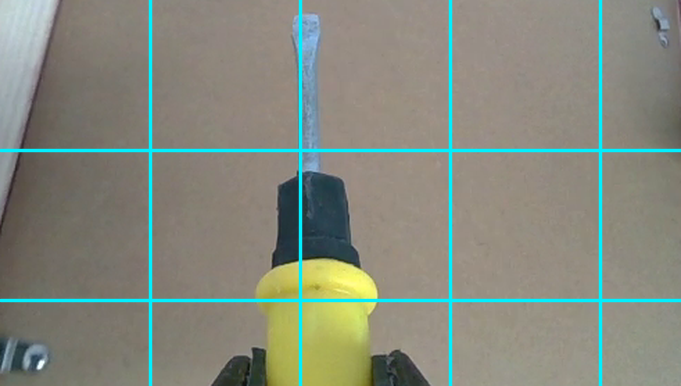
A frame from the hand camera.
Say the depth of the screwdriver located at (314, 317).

87 mm

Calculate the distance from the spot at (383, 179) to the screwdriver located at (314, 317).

130 mm

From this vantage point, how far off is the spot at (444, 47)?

241 mm

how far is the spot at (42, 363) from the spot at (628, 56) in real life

296 mm

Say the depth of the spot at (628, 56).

310 mm

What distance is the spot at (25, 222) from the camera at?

158 mm

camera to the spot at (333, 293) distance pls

89 mm

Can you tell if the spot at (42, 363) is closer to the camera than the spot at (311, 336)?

No

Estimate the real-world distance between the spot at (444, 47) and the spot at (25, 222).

165 mm

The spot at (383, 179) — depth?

214 mm

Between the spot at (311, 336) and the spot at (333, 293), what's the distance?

7 mm

